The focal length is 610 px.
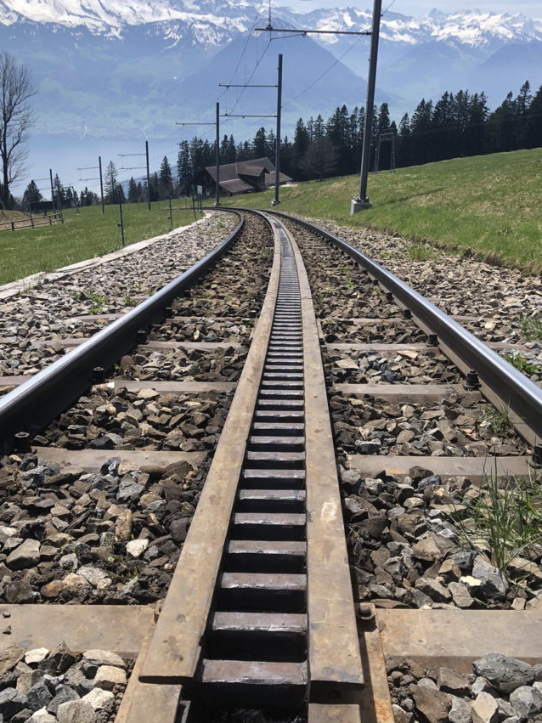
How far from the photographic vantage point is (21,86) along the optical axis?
63.3 metres

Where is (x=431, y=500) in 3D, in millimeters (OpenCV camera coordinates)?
(704, 612, 2694)

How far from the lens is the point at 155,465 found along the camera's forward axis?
294 cm

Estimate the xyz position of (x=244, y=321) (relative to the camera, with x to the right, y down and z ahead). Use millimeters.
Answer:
(-264, -398, 6116)

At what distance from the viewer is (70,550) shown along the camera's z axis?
2.31m

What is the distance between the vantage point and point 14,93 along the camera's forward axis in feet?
208

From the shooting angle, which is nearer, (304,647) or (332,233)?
(304,647)

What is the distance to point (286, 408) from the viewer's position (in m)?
3.55

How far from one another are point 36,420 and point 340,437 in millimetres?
1644

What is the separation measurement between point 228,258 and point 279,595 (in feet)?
33.3

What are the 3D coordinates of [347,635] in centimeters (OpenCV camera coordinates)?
(21, 73, 165)

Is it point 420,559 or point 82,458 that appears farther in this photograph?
point 82,458

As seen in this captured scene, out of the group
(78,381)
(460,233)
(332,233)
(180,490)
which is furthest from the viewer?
(332,233)

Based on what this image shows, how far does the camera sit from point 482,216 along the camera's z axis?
15.5 metres

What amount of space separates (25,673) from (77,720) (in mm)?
242

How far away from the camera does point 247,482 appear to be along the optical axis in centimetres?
263

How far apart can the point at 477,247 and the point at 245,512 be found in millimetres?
10376

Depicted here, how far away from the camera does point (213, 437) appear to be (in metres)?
3.20

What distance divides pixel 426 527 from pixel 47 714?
4.90ft

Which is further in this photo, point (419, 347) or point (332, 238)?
point (332, 238)

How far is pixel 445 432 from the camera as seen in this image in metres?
3.38

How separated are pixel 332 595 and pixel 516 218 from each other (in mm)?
13908

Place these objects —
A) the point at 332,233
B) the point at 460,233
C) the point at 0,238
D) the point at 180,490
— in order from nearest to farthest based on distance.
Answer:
the point at 180,490
the point at 460,233
the point at 332,233
the point at 0,238
